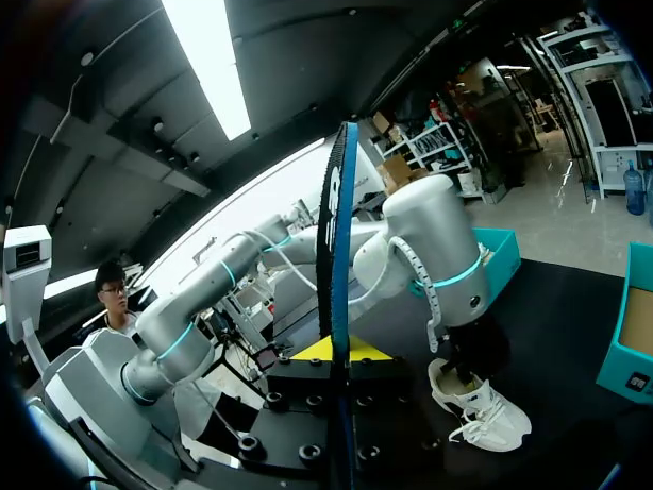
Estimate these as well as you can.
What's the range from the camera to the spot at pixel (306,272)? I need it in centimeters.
roughly 224.7 centimeters
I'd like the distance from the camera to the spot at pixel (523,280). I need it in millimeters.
roughly 494 millimeters
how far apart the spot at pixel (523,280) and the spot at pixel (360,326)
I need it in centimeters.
roughly 66.8 centimeters
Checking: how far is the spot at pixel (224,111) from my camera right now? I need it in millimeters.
roughly 1580 millimeters
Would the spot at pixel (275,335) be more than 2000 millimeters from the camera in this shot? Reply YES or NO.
NO
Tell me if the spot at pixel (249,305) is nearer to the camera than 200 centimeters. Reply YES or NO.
NO
